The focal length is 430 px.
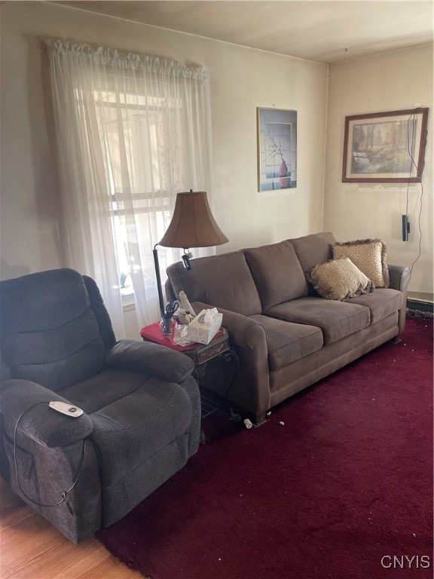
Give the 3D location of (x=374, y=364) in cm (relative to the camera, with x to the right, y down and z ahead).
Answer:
(121, 58, 330)

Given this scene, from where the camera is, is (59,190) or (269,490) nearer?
(269,490)

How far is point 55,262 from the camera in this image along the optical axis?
2814 mm

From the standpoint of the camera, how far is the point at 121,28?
9.57 feet

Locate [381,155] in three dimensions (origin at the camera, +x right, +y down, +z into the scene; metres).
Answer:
(1.68, -1.37, 4.37)

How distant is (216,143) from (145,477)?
9.03ft

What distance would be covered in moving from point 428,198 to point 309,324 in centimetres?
222

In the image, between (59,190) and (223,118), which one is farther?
(223,118)

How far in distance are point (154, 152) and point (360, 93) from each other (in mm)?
2508

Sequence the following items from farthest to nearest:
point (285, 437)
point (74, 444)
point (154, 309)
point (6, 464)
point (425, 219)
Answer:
point (425, 219)
point (154, 309)
point (285, 437)
point (6, 464)
point (74, 444)

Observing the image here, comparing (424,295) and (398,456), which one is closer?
(398,456)

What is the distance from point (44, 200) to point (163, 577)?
7.15ft

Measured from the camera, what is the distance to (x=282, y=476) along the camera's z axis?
2156 mm

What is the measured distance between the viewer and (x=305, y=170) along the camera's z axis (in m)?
4.60

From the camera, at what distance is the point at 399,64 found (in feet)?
13.4

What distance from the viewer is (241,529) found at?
1.86 m

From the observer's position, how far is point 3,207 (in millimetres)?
2545

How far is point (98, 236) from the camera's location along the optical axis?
2883 mm

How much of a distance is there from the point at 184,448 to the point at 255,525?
1.58ft

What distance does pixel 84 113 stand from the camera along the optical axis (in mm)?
2729

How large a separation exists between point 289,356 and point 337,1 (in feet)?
7.43

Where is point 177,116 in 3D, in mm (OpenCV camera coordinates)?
(-302, -1319, 3260)

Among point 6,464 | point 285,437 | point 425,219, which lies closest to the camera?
point 6,464
